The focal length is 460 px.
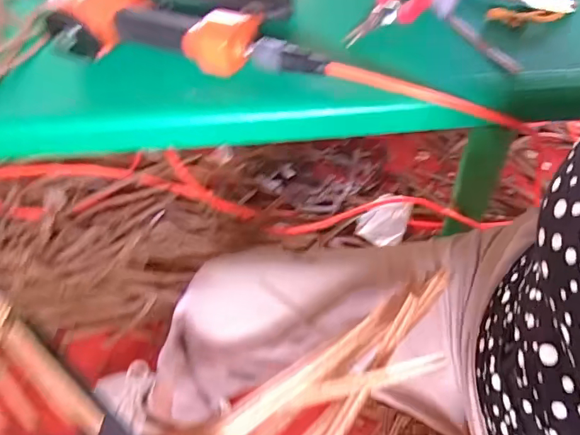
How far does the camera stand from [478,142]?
56.0 cm

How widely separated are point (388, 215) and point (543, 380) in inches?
26.00

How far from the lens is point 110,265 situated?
913 mm

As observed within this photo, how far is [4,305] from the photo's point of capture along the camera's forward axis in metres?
0.441

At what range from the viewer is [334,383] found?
346 millimetres

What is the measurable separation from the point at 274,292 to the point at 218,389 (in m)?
0.167

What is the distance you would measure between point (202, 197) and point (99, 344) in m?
0.308

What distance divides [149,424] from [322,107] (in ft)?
1.646

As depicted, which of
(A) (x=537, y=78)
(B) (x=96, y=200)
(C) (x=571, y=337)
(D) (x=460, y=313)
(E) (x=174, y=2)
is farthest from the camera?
(B) (x=96, y=200)

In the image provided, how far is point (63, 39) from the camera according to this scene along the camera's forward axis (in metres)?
0.487

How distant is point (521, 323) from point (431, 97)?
238 millimetres

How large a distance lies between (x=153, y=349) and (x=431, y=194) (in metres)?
0.603

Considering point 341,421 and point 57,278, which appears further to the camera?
point 57,278

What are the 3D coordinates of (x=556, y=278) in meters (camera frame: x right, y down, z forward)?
(0.124, 0.028, 0.203)

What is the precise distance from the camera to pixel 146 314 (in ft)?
2.808

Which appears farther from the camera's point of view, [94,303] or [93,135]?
[94,303]

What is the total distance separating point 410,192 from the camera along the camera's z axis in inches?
37.51

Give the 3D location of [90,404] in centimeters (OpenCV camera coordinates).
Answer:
(-14.7, 14.0, 37.0)

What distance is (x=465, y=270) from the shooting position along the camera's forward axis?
39.7cm

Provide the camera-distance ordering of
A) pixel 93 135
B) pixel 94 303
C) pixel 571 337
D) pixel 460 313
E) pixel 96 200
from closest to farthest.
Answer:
pixel 571 337
pixel 460 313
pixel 93 135
pixel 94 303
pixel 96 200

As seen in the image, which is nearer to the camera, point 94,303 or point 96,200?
point 94,303

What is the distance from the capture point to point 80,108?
1.597ft

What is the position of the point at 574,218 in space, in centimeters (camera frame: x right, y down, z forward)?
(12.8, 0.0, 19.6)
